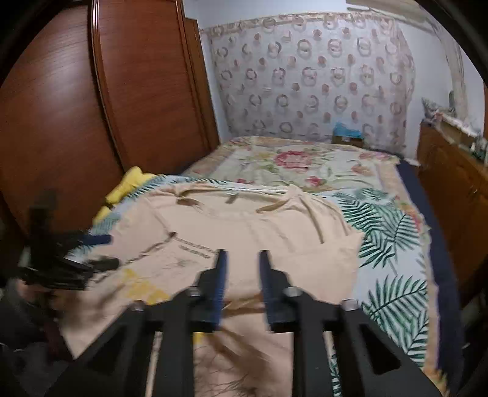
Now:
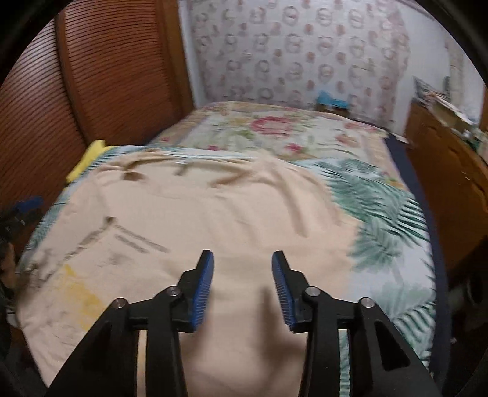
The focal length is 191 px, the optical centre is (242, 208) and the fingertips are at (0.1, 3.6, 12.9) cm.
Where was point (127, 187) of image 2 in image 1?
[184, 210]
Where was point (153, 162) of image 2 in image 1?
[204, 191]
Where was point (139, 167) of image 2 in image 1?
[191, 195]
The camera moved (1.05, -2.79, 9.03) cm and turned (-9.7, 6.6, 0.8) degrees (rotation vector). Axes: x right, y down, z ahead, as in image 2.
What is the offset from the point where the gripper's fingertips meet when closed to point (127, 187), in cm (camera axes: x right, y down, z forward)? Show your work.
In image 1: (184, 210)
Lens distortion: too large to triangulate
Depth: about 26.2 cm
Right of the camera: about -18.2 cm
Down from the camera: about -3.4 cm
Offset = (right, down, depth) - fingertips = (-18.2, -3.4, 26.2) - (0.1, 3.6, 12.9) = (-18.3, -7.0, 13.3) cm
Between the fingers? no
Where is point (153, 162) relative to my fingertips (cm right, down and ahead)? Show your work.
In image 1: (204, 191)
Lens distortion: too large to triangulate
Depth: about 28.5 cm
Right of the camera: about -14.7 cm
Down from the camera: about -7.7 cm
Offset = (right, down, depth) - fingertips = (-14.7, -7.7, 28.5) - (0.1, 3.6, 12.9) = (-14.8, -11.3, 15.6) cm
Between the fingers? no
